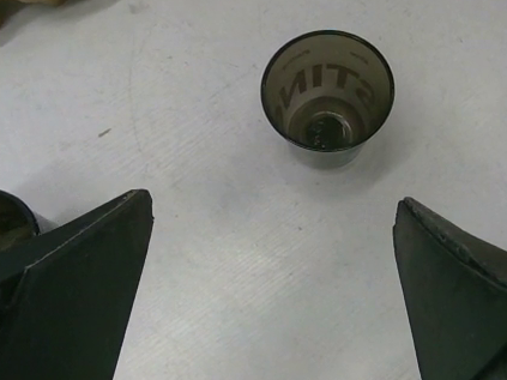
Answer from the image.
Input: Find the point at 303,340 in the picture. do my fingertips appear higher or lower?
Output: Higher.
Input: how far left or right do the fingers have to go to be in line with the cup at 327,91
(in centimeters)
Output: 3.5 cm right.
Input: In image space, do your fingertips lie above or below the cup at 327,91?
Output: Below.
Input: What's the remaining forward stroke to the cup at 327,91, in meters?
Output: About 0.198 m.
